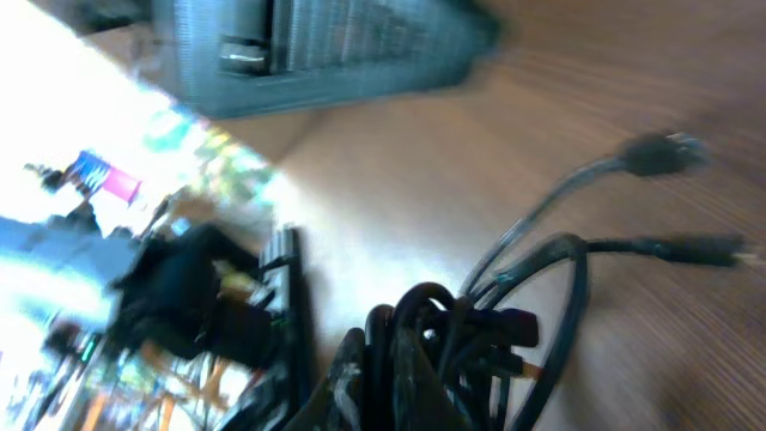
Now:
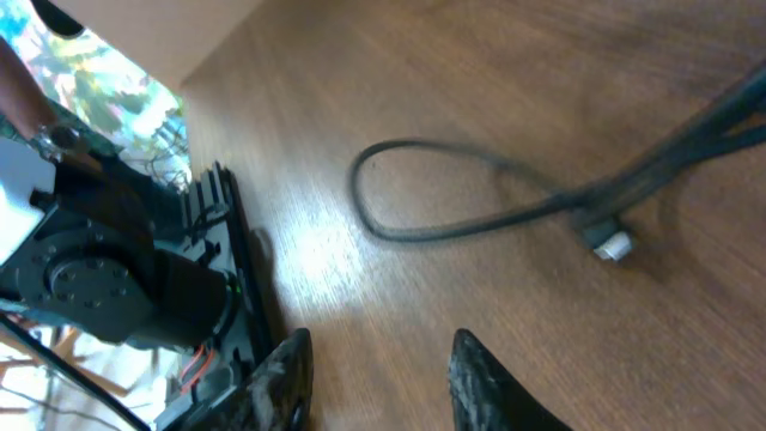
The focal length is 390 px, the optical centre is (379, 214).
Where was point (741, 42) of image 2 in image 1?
[670, 73]
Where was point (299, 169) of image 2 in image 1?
[343, 223]
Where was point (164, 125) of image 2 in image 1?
hidden
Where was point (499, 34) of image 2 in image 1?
[489, 90]
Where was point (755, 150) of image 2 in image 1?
[670, 173]
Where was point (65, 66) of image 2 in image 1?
[213, 154]
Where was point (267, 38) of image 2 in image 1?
[334, 116]
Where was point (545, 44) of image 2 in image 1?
[521, 95]
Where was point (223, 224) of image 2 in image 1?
[284, 272]
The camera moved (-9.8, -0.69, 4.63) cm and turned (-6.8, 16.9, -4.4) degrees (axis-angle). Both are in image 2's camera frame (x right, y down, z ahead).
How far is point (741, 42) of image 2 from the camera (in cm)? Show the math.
Match in image 1: (670, 73)
Lens distortion: small
Without the rotation = (670, 73) rotated by (6.8, -16.9, 4.4) degrees = (538, 61)
Disparity in x = 538 - 741 = -203 px
Pixels from centre = 538 - 379 = 159 px
Depth = (focal length * move right - pixels from centre * move ahead) / disparity = (390 * (-9.8) - 159 * 4.63) / (-203) = (-3822 - 736.17) / (-203) = -4558.17 / (-203) = 22.5 cm
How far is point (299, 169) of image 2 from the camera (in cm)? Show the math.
Match in image 1: (343, 223)
Lens distortion: small
Without the rotation = (343, 223) rotated by (6.8, -16.9, 4.4) degrees = (221, 167)
Disparity in x = 221 - 299 = -78 px
Pixels from centre = 221 - 379 = -158 px
Depth = (focal length * move right - pixels from centre * move ahead) / disparity = (390 * (-9.8) - (-158) * 4.63) / (-78) = (-3822 - (-731.54)) / (-78) = -3090.46 / (-78) = 39.6 cm
